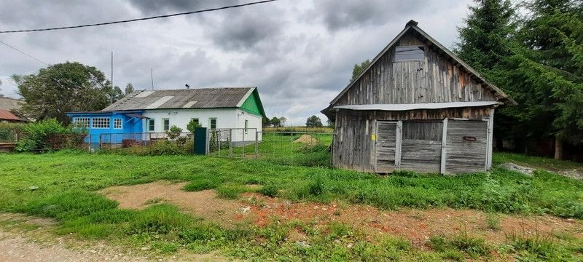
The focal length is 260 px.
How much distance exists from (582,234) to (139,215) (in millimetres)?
8186

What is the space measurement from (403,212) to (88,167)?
12.9m

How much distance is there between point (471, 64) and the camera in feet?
62.8

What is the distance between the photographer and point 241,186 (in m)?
7.66

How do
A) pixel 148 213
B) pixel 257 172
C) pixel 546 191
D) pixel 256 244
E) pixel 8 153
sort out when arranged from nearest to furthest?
1. pixel 256 244
2. pixel 148 213
3. pixel 546 191
4. pixel 257 172
5. pixel 8 153

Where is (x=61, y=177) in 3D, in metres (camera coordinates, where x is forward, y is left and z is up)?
(9.41, 8.34, -1.68)

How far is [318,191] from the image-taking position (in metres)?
6.80

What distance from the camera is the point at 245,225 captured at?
4820 mm

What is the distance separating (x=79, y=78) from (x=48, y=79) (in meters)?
3.31

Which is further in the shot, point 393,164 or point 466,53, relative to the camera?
point 466,53

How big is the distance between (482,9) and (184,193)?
22.9m

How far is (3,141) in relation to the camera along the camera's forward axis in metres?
20.7

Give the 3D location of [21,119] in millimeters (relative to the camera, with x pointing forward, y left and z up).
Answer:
(42156, 43849, 1834)

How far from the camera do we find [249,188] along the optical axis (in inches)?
293

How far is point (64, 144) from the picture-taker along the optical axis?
18.8 metres

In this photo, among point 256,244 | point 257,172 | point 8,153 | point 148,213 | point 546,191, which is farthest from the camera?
point 8,153

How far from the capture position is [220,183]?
805cm

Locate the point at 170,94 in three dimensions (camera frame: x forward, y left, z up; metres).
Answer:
(27.27, 12.67, 3.87)

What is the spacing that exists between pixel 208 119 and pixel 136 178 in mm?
13945

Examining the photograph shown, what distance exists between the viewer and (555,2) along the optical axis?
13.6m

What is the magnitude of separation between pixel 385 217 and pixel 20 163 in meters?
17.4

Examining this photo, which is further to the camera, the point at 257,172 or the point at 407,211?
the point at 257,172

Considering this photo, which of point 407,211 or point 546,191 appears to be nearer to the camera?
point 407,211
